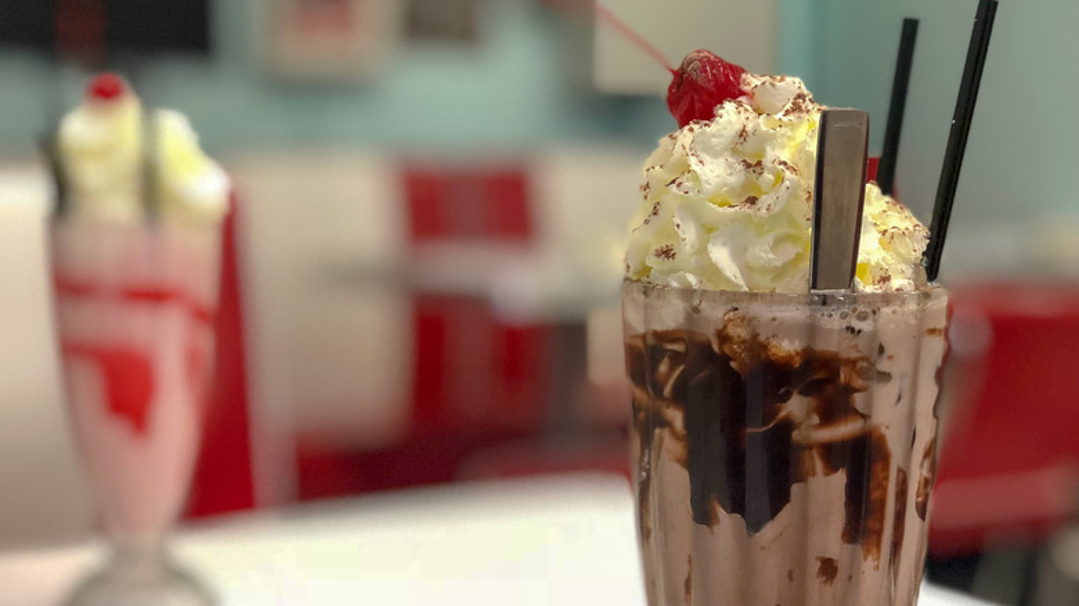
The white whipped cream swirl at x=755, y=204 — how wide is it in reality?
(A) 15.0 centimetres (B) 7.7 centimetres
B
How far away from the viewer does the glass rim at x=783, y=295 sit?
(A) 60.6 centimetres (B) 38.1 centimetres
B
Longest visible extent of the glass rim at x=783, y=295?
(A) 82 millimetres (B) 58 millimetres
A
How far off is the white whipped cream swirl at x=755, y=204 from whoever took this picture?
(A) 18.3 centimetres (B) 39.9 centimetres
B
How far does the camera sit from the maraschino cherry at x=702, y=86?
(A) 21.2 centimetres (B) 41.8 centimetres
B
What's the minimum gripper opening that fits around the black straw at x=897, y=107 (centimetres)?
0.5 centimetres
